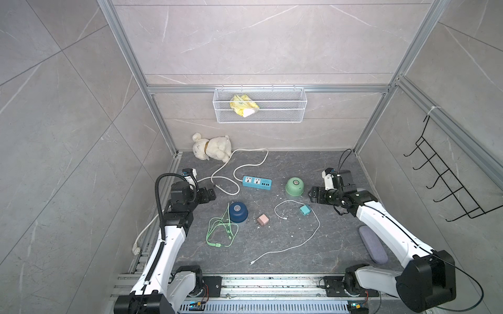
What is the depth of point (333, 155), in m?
1.22
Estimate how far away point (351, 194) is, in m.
0.60
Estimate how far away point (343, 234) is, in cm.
88.7
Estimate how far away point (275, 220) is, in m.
0.93
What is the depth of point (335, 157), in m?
1.21
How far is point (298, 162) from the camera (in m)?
1.17
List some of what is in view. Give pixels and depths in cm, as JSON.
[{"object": "thin white USB cable", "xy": [315, 215], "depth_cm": 94.5}, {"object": "yellow crumpled bag", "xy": [243, 105], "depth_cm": 86.5}, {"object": "cream plush toy", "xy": [221, 146], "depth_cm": 111.2}, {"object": "white wire mesh basket", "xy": [286, 102], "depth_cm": 92.9}]
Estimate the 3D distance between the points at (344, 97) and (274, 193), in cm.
62.4
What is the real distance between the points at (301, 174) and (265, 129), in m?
0.35
